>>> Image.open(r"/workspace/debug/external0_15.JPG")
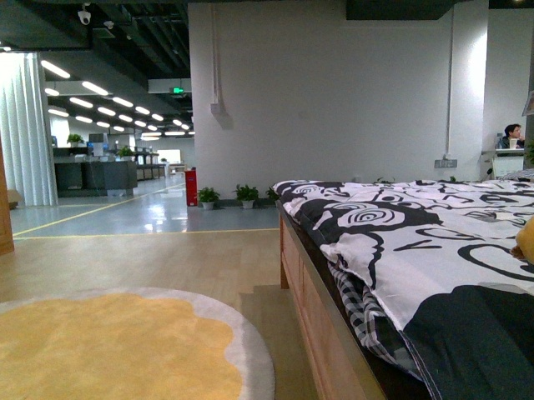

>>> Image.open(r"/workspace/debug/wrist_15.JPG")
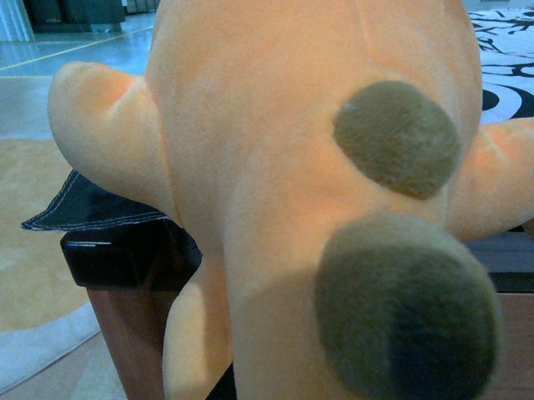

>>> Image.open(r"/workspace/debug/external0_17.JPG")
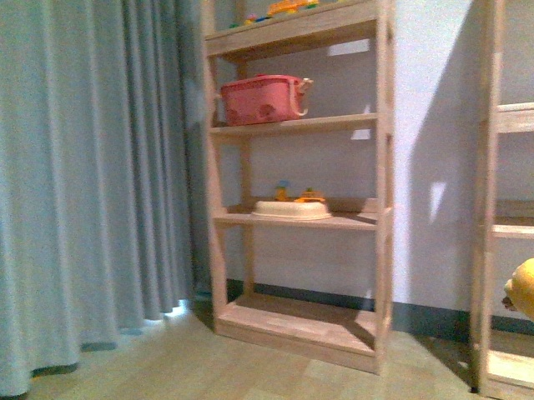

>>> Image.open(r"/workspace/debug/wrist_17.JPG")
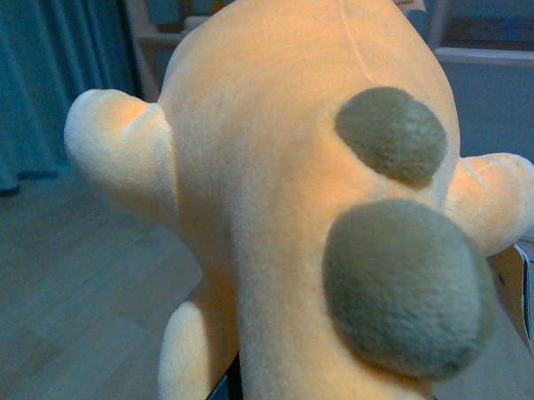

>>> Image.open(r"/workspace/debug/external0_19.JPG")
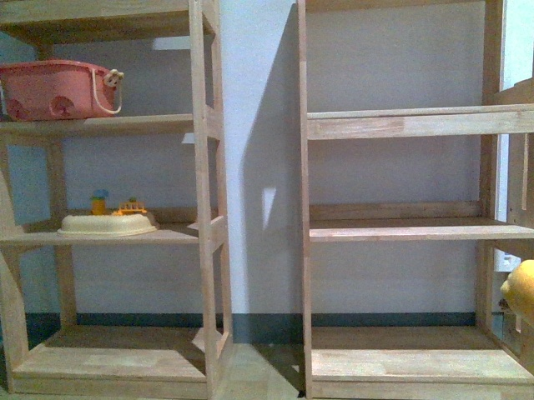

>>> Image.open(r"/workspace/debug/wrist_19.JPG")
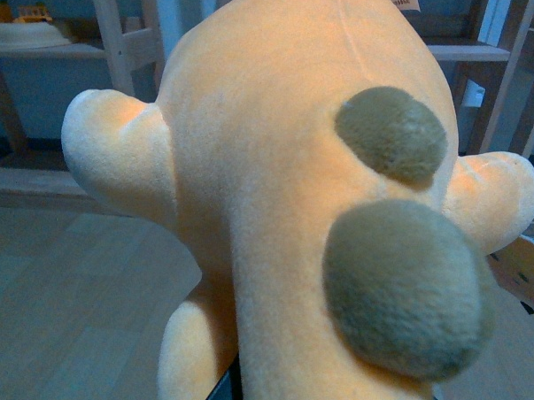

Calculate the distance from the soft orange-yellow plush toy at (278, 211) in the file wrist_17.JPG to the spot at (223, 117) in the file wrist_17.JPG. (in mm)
The distance is about 38 mm.
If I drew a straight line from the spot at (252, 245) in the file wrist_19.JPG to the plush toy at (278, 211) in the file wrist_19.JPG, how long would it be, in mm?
It's about 8 mm.
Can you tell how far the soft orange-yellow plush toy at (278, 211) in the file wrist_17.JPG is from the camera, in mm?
Estimated at 62 mm.
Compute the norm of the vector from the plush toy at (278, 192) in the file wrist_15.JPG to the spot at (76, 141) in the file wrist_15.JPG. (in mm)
76 mm
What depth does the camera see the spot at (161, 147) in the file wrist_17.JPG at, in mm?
It's 105 mm away.
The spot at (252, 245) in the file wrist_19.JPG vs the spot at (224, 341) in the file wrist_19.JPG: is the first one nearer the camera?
yes
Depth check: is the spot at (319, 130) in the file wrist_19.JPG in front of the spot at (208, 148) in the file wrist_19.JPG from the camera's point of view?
yes
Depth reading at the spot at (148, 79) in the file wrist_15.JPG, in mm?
It's roughly 103 mm from the lens.
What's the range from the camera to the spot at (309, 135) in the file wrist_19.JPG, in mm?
63 mm, roughly.
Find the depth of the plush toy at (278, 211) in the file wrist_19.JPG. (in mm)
Looks like 61 mm.
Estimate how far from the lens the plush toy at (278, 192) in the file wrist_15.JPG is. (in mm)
That's 61 mm.
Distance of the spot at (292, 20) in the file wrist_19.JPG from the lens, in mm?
Roughly 100 mm.
